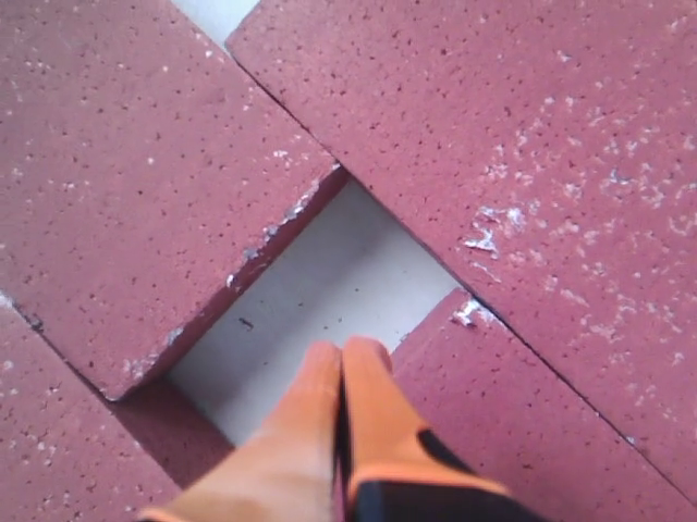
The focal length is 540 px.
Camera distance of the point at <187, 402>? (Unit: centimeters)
23.9 centimeters

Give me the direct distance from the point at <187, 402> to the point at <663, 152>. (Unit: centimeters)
21.1 centimeters

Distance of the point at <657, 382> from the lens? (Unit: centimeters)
17.6 centimeters

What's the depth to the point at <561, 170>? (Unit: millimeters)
181 millimeters

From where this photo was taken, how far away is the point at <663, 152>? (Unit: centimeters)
17.8 centimeters

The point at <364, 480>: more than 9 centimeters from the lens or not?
no

